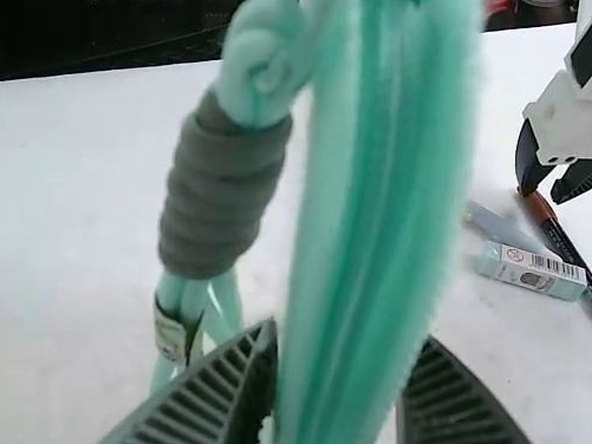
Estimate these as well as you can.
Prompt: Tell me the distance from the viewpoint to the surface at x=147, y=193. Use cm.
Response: 33.5 centimeters

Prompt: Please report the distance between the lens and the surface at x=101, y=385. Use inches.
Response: 9.7 inches

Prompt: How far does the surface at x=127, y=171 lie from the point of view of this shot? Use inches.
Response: 13.7 inches

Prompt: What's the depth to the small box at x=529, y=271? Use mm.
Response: 315 millimeters

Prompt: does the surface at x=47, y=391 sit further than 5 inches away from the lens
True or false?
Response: true

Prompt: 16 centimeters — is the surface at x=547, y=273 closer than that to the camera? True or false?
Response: false

